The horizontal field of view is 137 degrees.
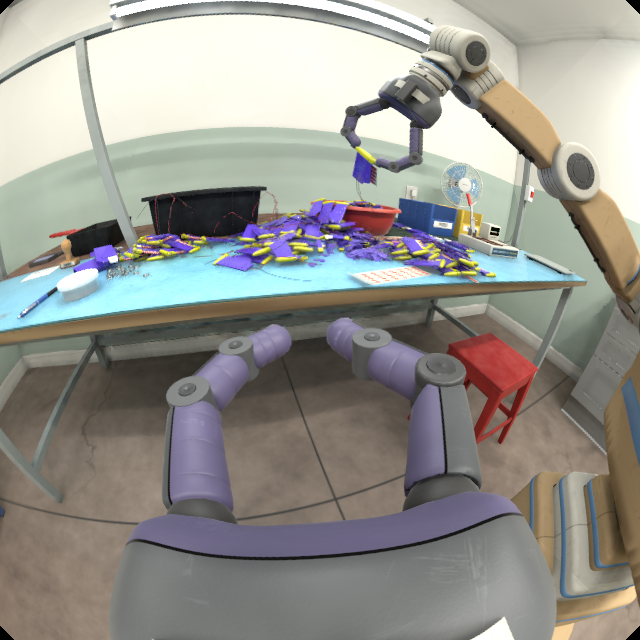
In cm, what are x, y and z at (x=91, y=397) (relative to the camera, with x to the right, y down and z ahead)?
(-120.6, 40.9, 100.2)

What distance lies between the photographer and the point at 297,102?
3.244 ft

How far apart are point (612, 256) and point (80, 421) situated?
1.847 m

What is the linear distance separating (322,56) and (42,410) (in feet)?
7.781

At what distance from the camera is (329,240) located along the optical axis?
2.129ft

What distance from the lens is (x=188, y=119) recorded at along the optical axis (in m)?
0.877

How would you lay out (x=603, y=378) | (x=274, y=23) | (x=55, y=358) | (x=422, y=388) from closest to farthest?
(x=422, y=388) → (x=274, y=23) → (x=603, y=378) → (x=55, y=358)

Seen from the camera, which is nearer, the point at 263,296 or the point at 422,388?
the point at 422,388

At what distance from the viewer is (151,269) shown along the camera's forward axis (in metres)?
0.445

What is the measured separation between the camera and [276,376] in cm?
133.0

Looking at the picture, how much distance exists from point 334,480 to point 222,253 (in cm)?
82.3

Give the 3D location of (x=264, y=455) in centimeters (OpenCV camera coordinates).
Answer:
(-21.2, 51.8, 91.5)

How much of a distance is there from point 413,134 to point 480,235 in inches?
30.91

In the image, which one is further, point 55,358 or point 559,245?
point 559,245

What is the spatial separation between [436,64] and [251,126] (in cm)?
108.6

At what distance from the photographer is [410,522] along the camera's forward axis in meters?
0.036

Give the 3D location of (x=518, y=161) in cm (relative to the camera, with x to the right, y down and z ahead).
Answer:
(162.1, -129.4, 147.7)

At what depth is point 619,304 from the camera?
0.276 meters

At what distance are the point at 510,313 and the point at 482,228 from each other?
1459 millimetres

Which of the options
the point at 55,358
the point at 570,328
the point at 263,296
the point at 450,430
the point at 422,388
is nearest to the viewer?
the point at 450,430

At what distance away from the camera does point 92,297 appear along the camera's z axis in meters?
0.328

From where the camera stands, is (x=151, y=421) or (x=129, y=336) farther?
(x=129, y=336)

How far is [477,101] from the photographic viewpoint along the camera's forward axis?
24.4cm
